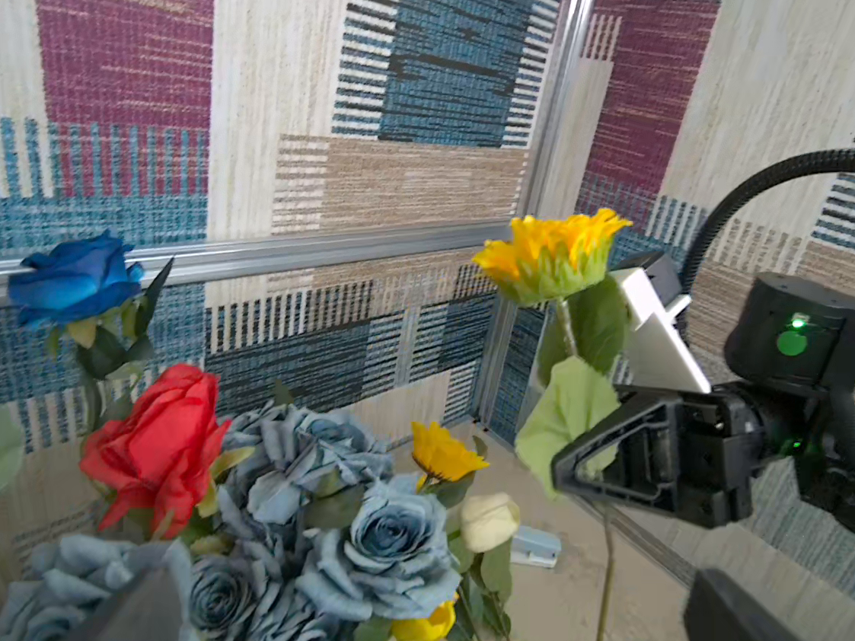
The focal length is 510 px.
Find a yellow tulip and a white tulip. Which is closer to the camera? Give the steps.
Yellow tulip: at (412, 630), depth ≈ 28.0 cm
White tulip: at (488, 513), depth ≈ 37.5 cm
Comparison: 28.0 < 37.5
Answer: yellow tulip
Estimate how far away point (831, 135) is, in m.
0.608
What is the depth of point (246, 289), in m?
0.614
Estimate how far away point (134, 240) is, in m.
0.505
